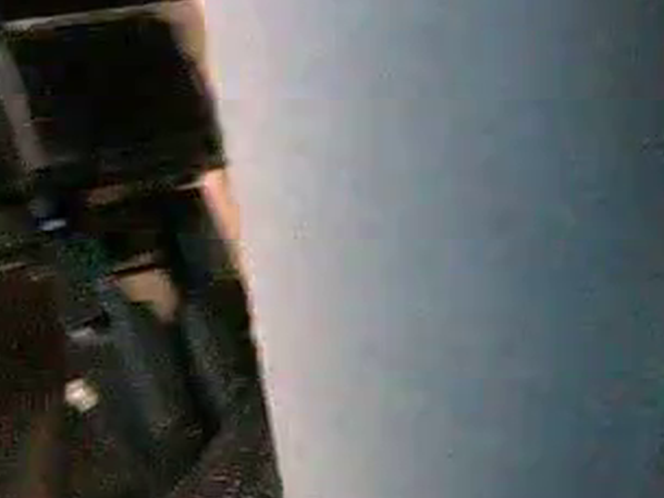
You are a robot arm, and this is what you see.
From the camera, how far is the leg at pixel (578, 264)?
The camera is separated from the leg at pixel (578, 264) by 4.1 cm.
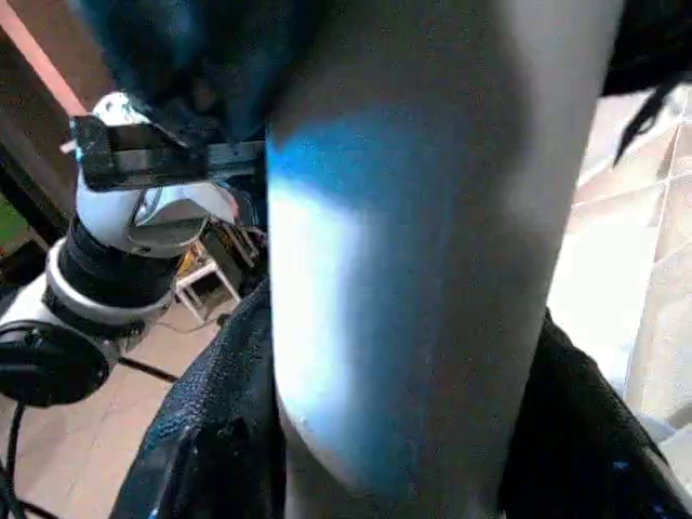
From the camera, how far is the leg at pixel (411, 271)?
The camera is separated from the leg at pixel (411, 271) by 5.2 cm.
